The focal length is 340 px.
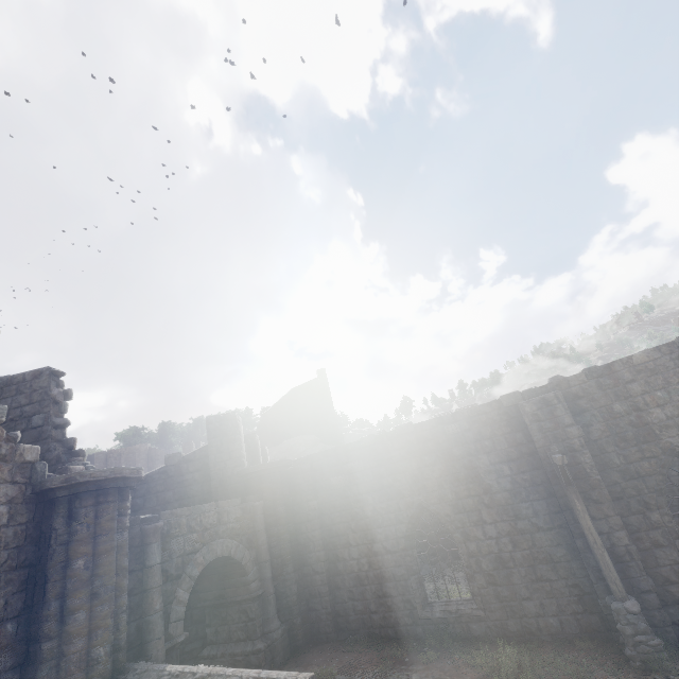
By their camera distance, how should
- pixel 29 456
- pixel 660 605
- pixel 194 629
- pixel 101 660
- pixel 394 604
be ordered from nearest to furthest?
pixel 101 660, pixel 29 456, pixel 660 605, pixel 394 604, pixel 194 629

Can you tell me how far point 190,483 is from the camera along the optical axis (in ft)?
46.8

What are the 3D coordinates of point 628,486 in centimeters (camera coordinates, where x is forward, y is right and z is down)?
(971, 827, 420)

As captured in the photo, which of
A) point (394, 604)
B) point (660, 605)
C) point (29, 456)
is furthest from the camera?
point (394, 604)

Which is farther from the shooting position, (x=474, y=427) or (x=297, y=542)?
(x=297, y=542)

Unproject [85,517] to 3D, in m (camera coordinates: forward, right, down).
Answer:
(7.59, -5.68, 3.97)

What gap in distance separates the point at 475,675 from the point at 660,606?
16.4ft

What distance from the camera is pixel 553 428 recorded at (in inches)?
416

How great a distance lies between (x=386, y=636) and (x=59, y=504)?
10724mm

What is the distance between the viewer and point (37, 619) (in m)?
6.87

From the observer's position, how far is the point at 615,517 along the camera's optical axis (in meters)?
9.41

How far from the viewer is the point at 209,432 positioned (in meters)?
14.9

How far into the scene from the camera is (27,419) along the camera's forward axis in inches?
412

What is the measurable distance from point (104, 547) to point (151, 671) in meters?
2.58

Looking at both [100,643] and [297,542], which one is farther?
[297,542]

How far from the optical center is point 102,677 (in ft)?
22.1

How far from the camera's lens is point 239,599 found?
11250mm

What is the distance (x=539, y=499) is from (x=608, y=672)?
151 inches

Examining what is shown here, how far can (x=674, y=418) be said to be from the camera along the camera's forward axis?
31.6ft

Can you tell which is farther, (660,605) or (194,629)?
(194,629)

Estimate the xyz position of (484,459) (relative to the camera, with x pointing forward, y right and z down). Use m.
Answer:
(11.52, 4.92, 4.09)

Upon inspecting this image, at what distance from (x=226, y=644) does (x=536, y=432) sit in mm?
12188

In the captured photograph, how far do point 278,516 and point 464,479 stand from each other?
23.6 ft
